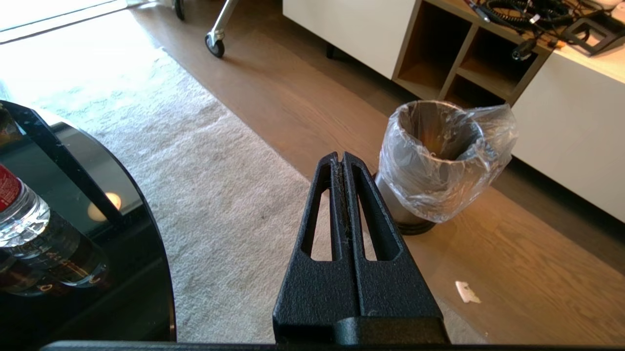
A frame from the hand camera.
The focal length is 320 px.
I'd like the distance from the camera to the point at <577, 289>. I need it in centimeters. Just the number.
82.6
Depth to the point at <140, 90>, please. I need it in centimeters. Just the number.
119.0
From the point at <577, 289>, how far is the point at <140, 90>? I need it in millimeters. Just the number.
1522
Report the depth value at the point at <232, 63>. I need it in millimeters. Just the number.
1331
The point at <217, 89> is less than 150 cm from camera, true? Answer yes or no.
yes
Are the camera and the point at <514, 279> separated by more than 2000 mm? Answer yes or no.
no
